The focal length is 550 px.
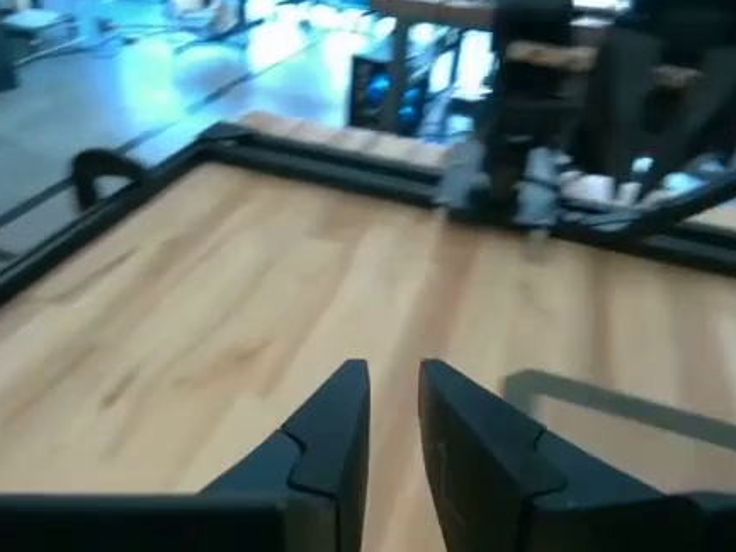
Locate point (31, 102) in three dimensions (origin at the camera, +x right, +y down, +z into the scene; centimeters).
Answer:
(-197.5, -101.7, 316.3)

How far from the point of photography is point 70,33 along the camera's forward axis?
13.659ft

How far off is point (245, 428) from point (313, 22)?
4876mm

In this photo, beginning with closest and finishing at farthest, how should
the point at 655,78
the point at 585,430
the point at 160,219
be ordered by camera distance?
the point at 655,78
the point at 585,430
the point at 160,219

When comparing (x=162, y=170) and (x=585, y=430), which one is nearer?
(x=585, y=430)

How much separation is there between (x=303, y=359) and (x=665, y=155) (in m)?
0.28

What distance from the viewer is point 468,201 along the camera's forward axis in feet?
2.06

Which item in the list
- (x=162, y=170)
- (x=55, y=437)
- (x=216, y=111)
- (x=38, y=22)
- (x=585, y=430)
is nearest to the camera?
(x=55, y=437)

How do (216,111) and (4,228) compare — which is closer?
(4,228)

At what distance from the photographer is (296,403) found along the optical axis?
401mm

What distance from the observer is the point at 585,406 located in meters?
0.42

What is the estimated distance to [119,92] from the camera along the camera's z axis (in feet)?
11.17

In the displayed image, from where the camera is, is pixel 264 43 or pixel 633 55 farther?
pixel 264 43

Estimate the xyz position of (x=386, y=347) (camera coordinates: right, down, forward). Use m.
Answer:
(0.015, 0.059, 0.457)

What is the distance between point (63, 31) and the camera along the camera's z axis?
13.659 feet

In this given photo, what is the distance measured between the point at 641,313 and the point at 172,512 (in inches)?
21.97

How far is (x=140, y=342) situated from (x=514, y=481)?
0.43m

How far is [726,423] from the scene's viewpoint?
41.9 centimetres

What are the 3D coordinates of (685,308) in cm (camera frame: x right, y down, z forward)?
(30.5, 3.1, 53.6)

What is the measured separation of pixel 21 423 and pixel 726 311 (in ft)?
2.00

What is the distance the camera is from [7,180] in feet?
7.90

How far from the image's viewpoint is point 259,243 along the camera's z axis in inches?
22.43

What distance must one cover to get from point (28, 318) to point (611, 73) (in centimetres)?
46.0
